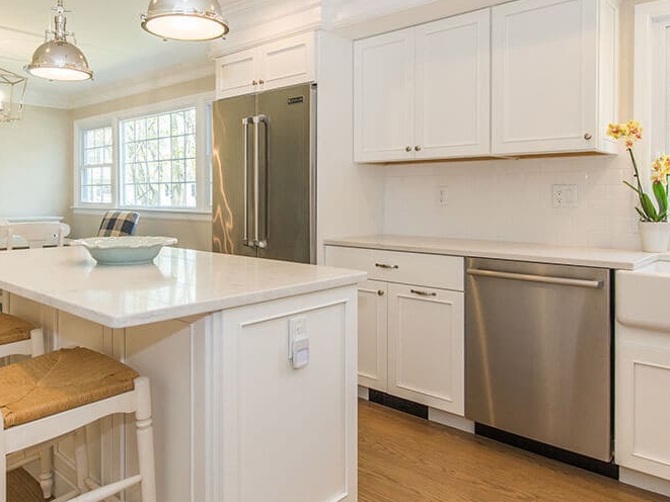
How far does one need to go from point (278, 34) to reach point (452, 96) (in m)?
1.16

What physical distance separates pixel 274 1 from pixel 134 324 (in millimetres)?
2756

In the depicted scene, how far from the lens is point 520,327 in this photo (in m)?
2.53

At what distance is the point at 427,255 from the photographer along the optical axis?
110 inches

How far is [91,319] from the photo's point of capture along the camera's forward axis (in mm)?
1145

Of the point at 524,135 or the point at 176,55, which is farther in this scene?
the point at 176,55

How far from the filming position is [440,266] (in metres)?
2.75

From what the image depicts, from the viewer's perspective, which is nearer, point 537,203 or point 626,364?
point 626,364

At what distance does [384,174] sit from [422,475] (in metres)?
1.93

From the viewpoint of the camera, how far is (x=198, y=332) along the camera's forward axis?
1.40m

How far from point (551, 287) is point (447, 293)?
0.49 meters

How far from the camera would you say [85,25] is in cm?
376

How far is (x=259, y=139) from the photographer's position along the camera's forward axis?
335cm

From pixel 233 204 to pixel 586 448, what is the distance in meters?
2.35

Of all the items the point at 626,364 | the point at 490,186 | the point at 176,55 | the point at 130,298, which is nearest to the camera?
the point at 130,298

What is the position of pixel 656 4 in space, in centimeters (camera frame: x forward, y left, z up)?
(269, -155, 121)

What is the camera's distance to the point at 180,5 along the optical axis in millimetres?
1613

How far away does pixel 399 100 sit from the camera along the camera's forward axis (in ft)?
10.3

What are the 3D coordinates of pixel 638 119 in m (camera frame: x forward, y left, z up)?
(2.77, -1.48, 0.66)

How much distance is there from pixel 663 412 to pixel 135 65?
488 centimetres

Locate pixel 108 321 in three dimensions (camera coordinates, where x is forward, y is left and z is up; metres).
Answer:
(1.11, 0.49, -0.15)

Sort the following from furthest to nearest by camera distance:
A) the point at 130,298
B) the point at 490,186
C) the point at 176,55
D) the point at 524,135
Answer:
the point at 176,55 > the point at 490,186 > the point at 524,135 > the point at 130,298

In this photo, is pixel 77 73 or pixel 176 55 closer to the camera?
pixel 77 73
